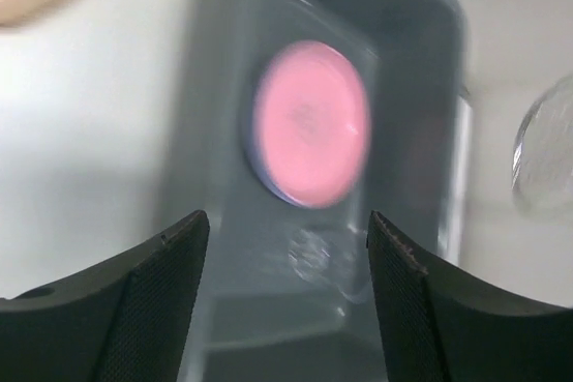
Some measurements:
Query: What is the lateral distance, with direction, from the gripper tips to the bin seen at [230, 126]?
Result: left: 5.0 centimeters
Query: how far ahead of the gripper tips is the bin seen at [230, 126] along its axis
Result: about 14.0 centimeters
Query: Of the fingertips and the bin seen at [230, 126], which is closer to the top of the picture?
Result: the bin seen at [230, 126]
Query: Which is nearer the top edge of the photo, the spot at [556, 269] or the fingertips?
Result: the fingertips
